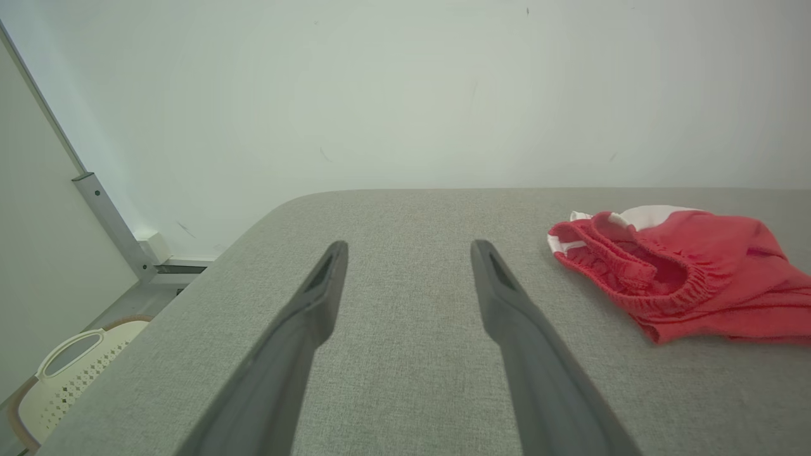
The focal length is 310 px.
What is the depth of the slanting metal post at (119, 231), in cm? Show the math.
True size ≈ 30.3 cm
Edges: (81, 174), (150, 279)
Size in pixels = √((150 − 81)² + (279 − 174)²) = 126 px
Distance from the camera = focal length × true size ÷ size in pixels = 310 × 30.3 ÷ 126 = 74.5 cm
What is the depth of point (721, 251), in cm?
21.8
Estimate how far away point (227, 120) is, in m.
0.671
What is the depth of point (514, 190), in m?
0.467
